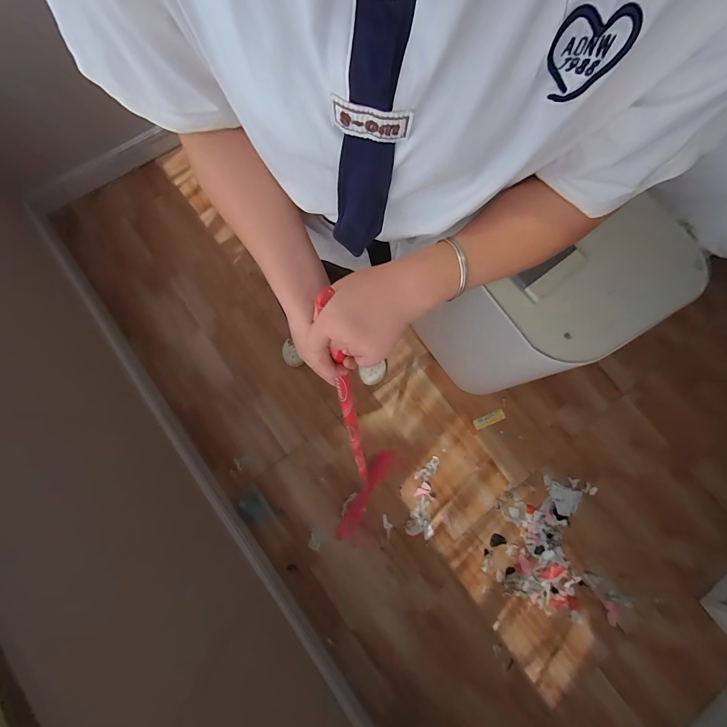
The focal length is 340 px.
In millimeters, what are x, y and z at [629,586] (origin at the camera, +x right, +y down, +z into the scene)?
(905, 756, 1158)

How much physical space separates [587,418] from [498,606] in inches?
28.80

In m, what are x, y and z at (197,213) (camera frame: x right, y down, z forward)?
(-0.685, -0.619, 1.405)

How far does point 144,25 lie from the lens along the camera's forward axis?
22.9 cm

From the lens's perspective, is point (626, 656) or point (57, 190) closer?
point (626, 656)

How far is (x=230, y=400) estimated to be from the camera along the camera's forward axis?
1278 mm

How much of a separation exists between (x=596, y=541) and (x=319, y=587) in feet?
3.207

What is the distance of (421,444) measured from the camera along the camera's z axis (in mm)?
1256

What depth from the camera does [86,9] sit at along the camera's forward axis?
9.60 inches

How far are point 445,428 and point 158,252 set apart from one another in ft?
4.358

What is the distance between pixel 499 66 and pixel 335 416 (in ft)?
3.892

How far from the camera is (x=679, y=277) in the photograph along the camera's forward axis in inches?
32.72

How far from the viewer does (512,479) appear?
123.0 cm

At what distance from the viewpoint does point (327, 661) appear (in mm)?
1116

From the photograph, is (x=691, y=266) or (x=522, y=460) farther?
(x=522, y=460)

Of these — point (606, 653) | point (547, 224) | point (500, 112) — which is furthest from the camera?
point (606, 653)

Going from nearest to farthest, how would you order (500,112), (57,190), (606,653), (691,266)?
(500,112), (691,266), (606,653), (57,190)

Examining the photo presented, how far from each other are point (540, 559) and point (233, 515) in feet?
3.473

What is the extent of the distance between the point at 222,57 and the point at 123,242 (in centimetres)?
142.8

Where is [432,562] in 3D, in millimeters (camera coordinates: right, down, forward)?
(235, 677, 1160)

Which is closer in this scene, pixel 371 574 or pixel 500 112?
pixel 500 112

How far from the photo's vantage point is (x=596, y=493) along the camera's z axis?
4.005 ft

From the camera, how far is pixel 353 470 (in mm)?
1230
